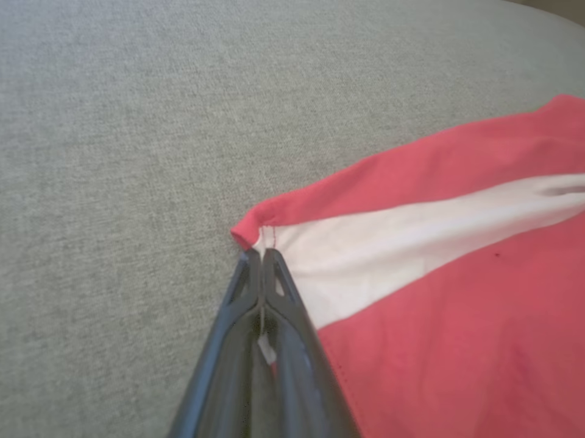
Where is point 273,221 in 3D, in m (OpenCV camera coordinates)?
(-0.007, 0.001, 0.110)

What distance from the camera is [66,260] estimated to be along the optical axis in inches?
3.29

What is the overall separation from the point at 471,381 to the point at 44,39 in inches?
8.81

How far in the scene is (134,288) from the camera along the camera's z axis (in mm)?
86

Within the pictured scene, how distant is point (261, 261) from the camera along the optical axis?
0.095 m

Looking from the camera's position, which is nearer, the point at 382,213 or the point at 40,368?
the point at 40,368

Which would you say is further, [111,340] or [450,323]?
[450,323]

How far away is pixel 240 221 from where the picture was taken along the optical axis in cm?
10.8

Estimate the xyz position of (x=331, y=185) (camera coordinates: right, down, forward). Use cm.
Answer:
(1.6, -1.4, 12.4)

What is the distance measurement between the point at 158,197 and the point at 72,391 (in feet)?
0.210

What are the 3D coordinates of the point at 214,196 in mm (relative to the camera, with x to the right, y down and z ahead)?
(-29, -9, 110)

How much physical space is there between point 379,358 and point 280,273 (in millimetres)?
42

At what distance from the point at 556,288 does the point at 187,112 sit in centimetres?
17.2

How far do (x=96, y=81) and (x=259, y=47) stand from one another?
0.281 feet

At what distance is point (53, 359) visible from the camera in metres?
0.072

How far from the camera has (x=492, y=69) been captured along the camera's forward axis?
22.9 centimetres

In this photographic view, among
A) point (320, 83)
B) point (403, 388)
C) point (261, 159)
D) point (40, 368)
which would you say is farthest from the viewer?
point (320, 83)

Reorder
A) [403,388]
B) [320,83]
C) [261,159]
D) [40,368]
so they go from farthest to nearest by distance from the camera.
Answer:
[320,83]
[261,159]
[403,388]
[40,368]

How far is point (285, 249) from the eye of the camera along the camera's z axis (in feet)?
0.352

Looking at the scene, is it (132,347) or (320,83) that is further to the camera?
(320,83)

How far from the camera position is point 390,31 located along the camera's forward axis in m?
0.216

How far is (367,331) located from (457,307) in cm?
4.0

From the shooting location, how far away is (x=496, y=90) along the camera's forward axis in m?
0.213
